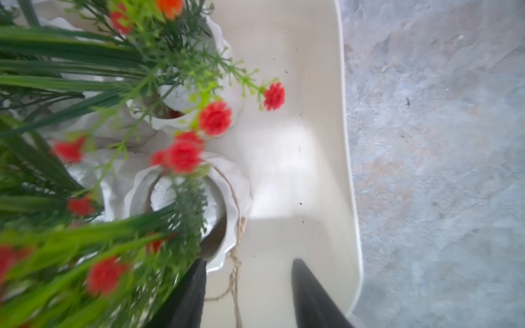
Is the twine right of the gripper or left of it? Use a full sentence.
In this image, the twine sits on the gripper's left.
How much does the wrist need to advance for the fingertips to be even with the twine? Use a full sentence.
The axial distance from the jaws to the twine is 5.0 cm.
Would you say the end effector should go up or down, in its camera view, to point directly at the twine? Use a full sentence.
To point straight at the twine, the robot's hand shifts in its camera picture down.
